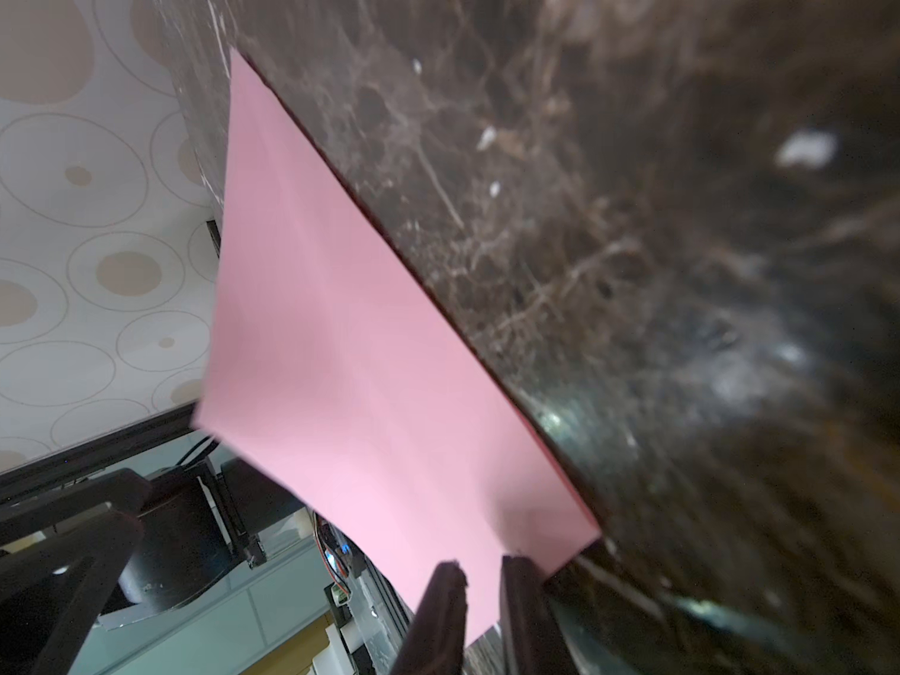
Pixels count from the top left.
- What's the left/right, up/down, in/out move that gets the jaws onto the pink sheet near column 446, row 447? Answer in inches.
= left 0.4, up 0.9, forward 0.7
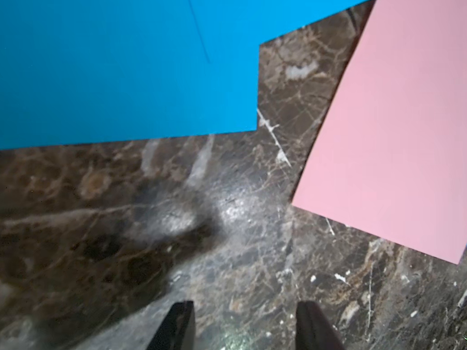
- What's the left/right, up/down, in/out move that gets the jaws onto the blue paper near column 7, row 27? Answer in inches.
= left 2.1, up 3.1, forward 0.4
